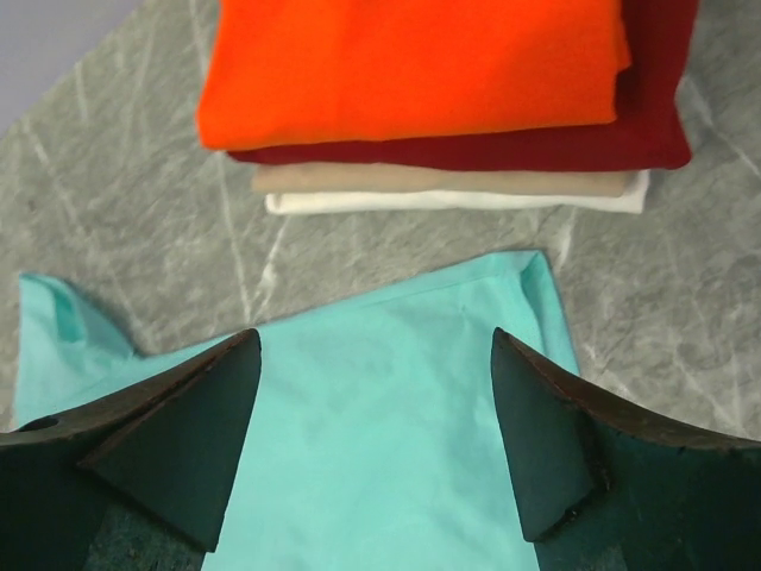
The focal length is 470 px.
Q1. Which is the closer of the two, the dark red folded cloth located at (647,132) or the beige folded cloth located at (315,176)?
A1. dark red folded cloth

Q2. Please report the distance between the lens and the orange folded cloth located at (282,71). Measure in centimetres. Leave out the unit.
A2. 23.2

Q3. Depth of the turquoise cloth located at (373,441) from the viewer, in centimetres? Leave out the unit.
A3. 34.9

